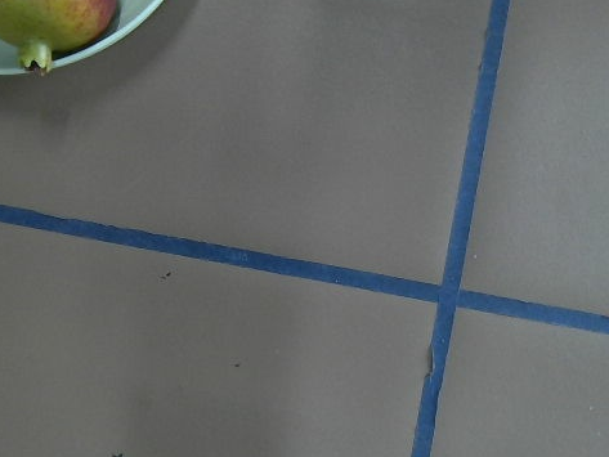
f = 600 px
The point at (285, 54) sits 346 millimeters from the camera.
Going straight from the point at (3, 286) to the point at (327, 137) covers 206 millimeters.
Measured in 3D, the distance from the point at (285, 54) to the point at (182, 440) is 229 millimeters.
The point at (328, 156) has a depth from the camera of 342 millimeters.
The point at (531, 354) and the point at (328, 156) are 159 millimeters apart.
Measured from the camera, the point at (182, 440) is 335 millimeters away.
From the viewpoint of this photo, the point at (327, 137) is 342 millimeters away.
